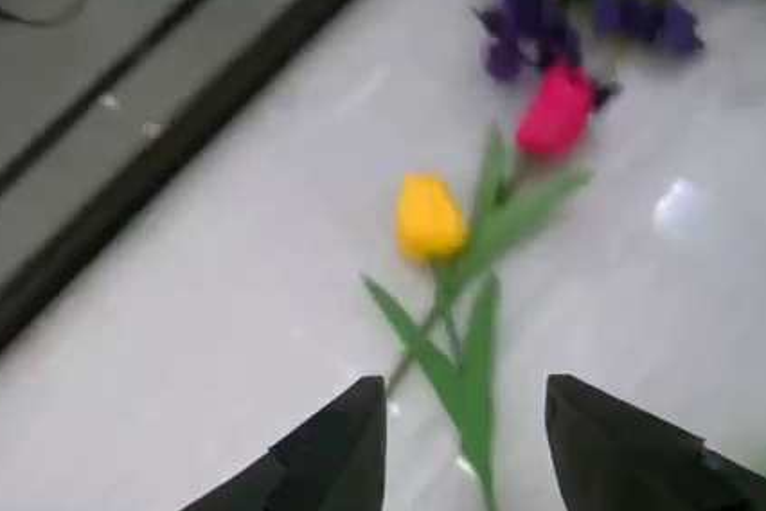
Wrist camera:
(1) Which side of the pink tulip near [558, 110], left or right in the camera view, faces away from the yellow tulip near [432, 216]?
Solution: right
(2) Which direction, left or right, would you tug the pink tulip near [558, 110] to get it farther from the middle of the image?
Solution: right
(3) Suppose you tipped the photo onto its side so its top edge faced right. Which of the yellow tulip near [432, 216] or the pink tulip near [558, 110] would sit nearer the right edge?
Solution: the pink tulip
